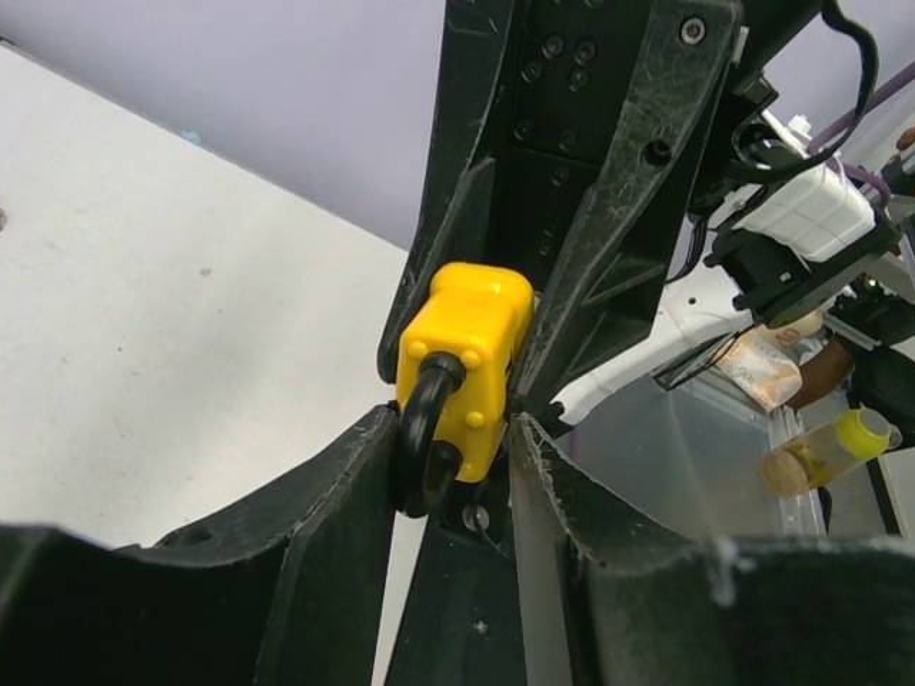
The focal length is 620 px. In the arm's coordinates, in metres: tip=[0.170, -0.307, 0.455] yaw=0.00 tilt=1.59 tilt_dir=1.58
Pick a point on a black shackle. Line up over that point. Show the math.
Black shackle: at (422, 443)
Going straight down, the gripper lands at: (453, 420)
Offset right in the image ≈ -0.010 m
Offset up in the image ≈ -0.014 m
Image right, in the arm's axes = (cos(yaw), sin(yaw)) = (cos(0.00), sin(0.00)) = (1.000, 0.000)
Image up, in the arm's axes = (-sin(yaw), cos(yaw)) = (0.000, 1.000)
Move = offset right × image right + offset up × image up = -0.010 × (1.000, 0.000) + (-0.014) × (0.000, 1.000) = (-0.010, -0.014) m
Target = tip + move = (0.170, -0.307) + (-0.010, -0.014) = (0.160, -0.321) m
Distance to move = √((-0.010)² + (-0.014)²) = 0.017 m
Lined up before the move (within 0.02 m)? 0.017 < 0.02, so yes
